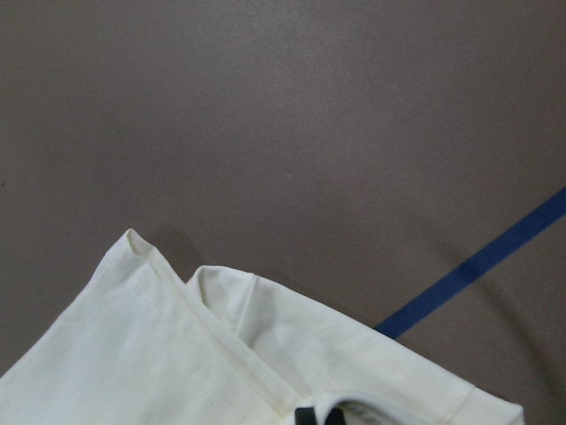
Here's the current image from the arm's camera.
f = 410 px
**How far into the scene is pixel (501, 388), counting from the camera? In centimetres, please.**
18.6

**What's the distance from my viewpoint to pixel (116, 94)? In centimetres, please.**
22.9

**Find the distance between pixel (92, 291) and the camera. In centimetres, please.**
21.5

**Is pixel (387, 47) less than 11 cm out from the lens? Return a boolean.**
false

